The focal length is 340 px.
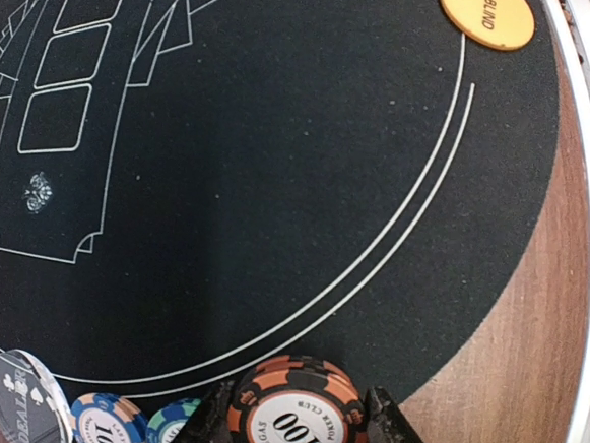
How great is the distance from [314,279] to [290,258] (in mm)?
11

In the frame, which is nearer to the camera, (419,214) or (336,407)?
(336,407)

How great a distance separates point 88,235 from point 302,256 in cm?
9.0

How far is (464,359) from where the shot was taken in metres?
0.113

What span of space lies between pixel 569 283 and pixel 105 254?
19.5cm

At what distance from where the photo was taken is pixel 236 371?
0.117m

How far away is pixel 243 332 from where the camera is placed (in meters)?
0.118

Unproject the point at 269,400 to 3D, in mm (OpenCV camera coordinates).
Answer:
(-7, 47, 81)

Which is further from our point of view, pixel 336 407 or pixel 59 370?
pixel 59 370

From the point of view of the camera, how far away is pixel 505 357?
11.2cm

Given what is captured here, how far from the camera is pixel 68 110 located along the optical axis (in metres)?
0.133

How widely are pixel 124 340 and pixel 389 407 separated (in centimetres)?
10.3

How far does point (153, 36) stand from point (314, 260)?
0.123 meters

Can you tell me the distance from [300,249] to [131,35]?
128 mm

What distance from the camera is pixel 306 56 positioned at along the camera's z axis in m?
0.126

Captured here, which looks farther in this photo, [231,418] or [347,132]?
[347,132]

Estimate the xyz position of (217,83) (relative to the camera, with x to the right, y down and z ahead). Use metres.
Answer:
(-0.031, -0.055, 0.128)

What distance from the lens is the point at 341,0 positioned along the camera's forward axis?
12.8cm

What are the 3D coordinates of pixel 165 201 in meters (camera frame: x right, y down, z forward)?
(-0.050, -0.008, 0.125)

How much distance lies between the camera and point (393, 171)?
0.392 ft

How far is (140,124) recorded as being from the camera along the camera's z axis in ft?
0.422
